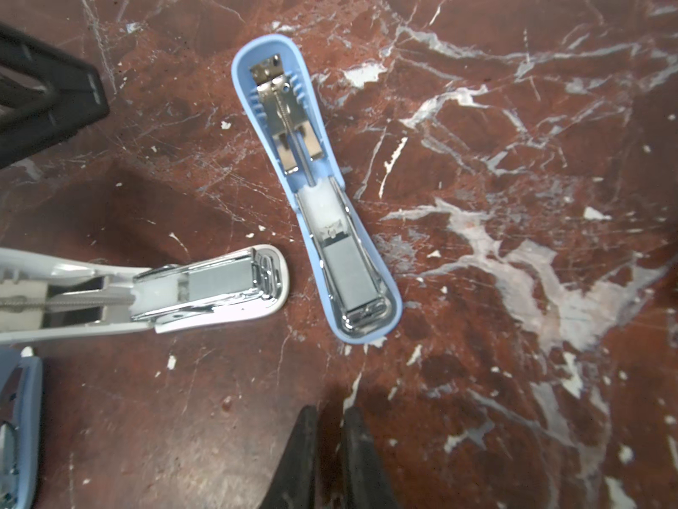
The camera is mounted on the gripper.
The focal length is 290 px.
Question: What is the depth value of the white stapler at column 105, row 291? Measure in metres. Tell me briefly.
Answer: I'd say 0.11 metres.

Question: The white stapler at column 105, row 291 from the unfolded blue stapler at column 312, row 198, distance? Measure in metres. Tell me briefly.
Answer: ~0.09 metres

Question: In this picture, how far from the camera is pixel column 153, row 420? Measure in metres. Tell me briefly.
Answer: About 0.11 metres from the camera.

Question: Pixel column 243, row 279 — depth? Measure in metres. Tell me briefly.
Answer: Looks like 0.12 metres.

